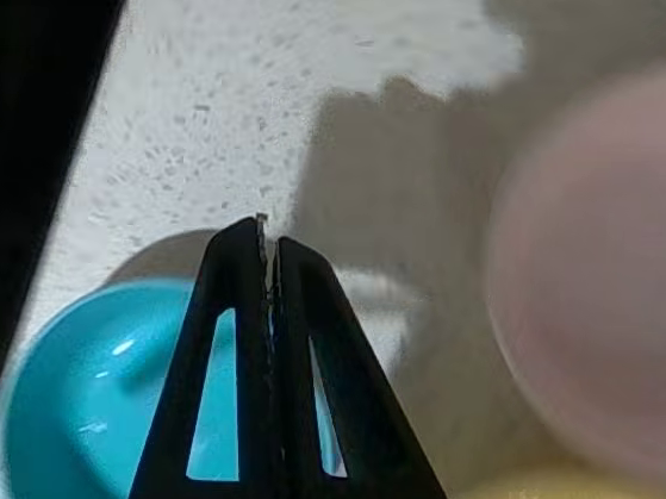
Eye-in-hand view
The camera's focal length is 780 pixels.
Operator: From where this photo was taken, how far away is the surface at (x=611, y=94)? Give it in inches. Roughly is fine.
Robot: Approx. 11 in.
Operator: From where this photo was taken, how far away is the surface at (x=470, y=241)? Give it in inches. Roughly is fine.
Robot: Approx. 12 in.
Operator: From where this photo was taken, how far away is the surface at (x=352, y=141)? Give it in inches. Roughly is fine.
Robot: Approx. 12 in.
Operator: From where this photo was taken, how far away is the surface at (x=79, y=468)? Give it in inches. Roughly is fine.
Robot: Approx. 11 in.
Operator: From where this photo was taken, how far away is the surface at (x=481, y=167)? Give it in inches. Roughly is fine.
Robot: Approx. 12 in.
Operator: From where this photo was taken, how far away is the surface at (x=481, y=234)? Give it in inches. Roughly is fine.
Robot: Approx. 12 in.
